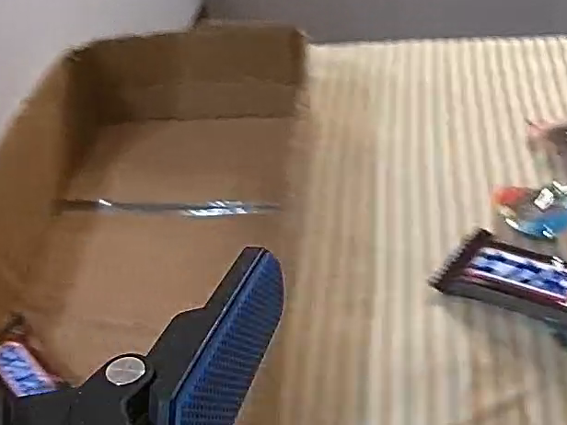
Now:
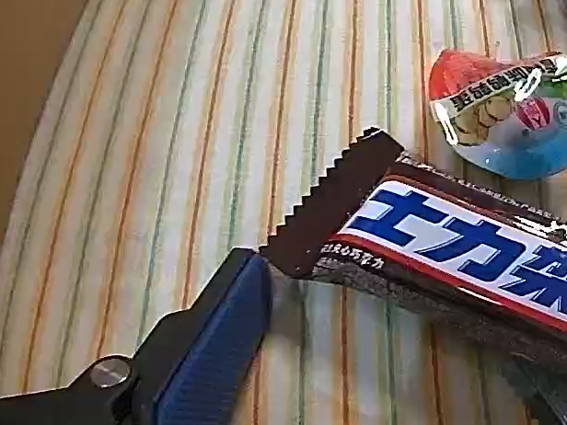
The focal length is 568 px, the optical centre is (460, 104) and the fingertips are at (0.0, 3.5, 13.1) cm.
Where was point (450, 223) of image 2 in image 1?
[513, 263]
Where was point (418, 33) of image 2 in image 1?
[488, 177]
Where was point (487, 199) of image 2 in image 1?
[529, 252]
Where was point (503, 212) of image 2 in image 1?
[536, 256]
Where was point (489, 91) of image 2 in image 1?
[526, 201]
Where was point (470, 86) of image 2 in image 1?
[516, 200]
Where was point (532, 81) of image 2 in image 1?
[545, 196]
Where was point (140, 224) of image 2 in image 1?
[359, 271]
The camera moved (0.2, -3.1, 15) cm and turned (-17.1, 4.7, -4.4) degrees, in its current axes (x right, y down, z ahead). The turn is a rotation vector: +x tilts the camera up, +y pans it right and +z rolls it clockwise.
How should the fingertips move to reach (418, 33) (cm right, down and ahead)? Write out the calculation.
In image 1: (488, 177)
Lens distortion: too large to triangulate
Depth by eye ≈ 15.6 cm
Right of the camera = (x − centre x) × depth / focal length = (418 − 460) × 15.6 / 568 = -1.2 cm
Down from the camera = (y − centre y) × depth / focal length = (33 − 104) × 15.6 / 568 = -1.9 cm
From the fingertips = (right, down, depth) − fingertips = (-1.2, -1.9, 15.6) − (0.0, 3.5, 13.1) = (-1.2, -5.4, 2.5) cm
If I closed now, would that point be between the fingertips? no
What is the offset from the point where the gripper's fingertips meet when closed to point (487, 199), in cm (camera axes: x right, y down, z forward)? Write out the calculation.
In image 1: (529, 252)
Lens distortion: too large to triangulate
Depth by eye ≈ 11.3 cm
Right of the camera = (x − centre x) × depth / focal length = (487 − 460) × 11.3 / 568 = 0.5 cm
Down from the camera = (y − centre y) × depth / focal length = (199 − 104) × 11.3 / 568 = 1.9 cm
From the fingertips = (right, down, depth) − fingertips = (0.5, 1.9, 11.3) − (0.0, 3.5, 13.1) = (0.5, -1.6, -1.8) cm
If I closed now, would that point be between the fingertips? no
